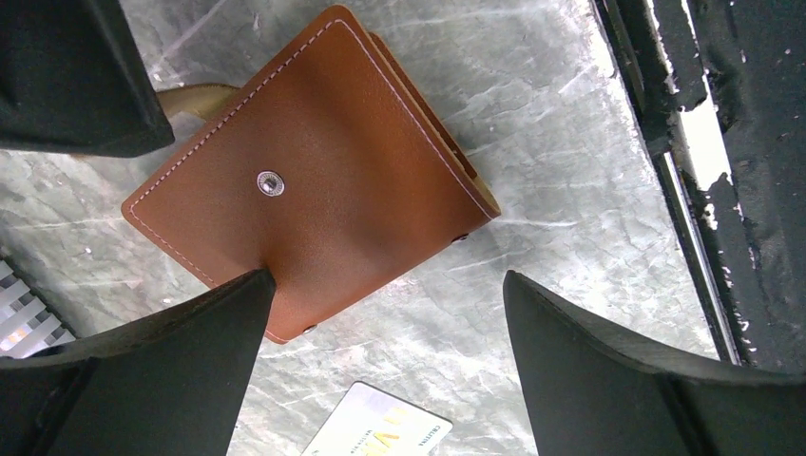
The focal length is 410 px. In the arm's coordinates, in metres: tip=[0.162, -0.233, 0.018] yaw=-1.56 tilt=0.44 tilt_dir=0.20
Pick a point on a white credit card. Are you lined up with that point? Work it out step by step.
White credit card: pixel (376, 427)
Spot straight below the gripper: (385, 278)
Gap right in the image ~ -0.007 m
Gap up in the image ~ -0.097 m
Image right, in the arm's axes = (cos(yaw), sin(yaw)) = (cos(-1.56), sin(-1.56)) = (0.011, -1.000)
Image up, in the arm's axes = (-sin(yaw), cos(yaw)) = (1.000, 0.011)
Move = gap right * image right + gap up * image up = -0.007 * (0.011, -1.000) + (-0.097) * (1.000, 0.011) = (-0.097, 0.006) m
Goal = tip + move = (0.162, -0.233) + (-0.097, 0.006) = (0.065, -0.227) m
Distance to move = sqrt((-0.097)**2 + 0.006**2) = 0.097 m
Lined up (within 0.02 m)? 0.097 >= 0.02, so no
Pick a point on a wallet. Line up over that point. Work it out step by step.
Wallet: pixel (320, 187)
Spot straight below the gripper: (385, 278)
Gap right in the image ~ -0.019 m
Gap up in the image ~ 0.036 m
Image right, in the arm's axes = (cos(yaw), sin(yaw)) = (cos(-1.56), sin(-1.56)) = (0.011, -1.000)
Image up, in the arm's axes = (-sin(yaw), cos(yaw)) = (1.000, 0.011)
Move = gap right * image right + gap up * image up = -0.019 * (0.011, -1.000) + 0.036 * (1.000, 0.011) = (0.036, 0.019) m
Goal = tip + move = (0.162, -0.233) + (0.036, 0.019) = (0.198, -0.214) m
Distance to move = sqrt(0.036**2 + 0.019**2) = 0.041 m
Lined up already (within 0.02 m)? 0.041 >= 0.02, so no
